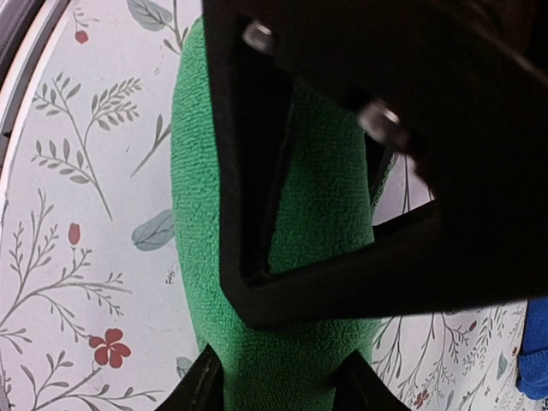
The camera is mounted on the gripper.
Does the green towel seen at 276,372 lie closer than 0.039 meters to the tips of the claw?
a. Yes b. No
a
